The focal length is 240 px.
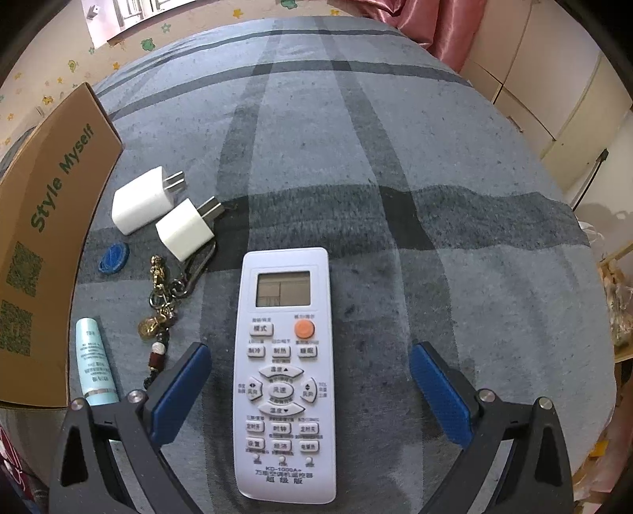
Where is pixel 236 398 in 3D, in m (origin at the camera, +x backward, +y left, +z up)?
(-0.099, 0.035, -0.058)

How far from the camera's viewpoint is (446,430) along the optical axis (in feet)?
0.219

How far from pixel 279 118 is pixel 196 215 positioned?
13.6 centimetres

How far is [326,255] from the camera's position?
13.1 centimetres

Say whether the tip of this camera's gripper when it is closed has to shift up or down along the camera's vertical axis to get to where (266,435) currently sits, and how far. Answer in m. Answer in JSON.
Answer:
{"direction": "down", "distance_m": 0.036}

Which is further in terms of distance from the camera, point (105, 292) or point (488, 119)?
point (488, 119)

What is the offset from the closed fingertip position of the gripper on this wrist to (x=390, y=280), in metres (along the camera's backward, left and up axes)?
(-0.002, -0.042, 0.033)

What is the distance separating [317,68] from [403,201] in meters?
0.268

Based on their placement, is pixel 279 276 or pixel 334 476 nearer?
pixel 334 476

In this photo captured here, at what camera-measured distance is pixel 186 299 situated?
0.436ft

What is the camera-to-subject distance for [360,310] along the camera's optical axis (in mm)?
126

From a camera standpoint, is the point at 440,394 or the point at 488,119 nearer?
the point at 440,394

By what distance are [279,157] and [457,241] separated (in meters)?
0.144

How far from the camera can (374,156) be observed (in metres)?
0.171

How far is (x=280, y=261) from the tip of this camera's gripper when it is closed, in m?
0.047

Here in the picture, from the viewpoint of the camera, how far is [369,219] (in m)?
0.147

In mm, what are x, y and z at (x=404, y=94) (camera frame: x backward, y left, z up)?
(-221, -111, 219)

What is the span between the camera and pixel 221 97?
227 mm

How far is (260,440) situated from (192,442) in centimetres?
4.7

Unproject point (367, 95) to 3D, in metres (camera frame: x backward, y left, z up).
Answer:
(-0.216, -0.062, 0.202)

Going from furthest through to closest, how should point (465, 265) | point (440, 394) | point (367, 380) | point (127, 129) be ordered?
1. point (127, 129)
2. point (465, 265)
3. point (367, 380)
4. point (440, 394)

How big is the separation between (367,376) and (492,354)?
7.9cm

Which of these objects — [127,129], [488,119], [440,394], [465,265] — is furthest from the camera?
[127,129]

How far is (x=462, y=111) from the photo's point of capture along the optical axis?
8.15 inches

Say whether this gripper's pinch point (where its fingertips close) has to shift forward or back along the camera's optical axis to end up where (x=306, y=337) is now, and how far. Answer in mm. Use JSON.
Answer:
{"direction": "back", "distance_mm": 19}

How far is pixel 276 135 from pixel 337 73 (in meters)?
0.177

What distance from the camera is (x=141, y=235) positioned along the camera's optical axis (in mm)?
153
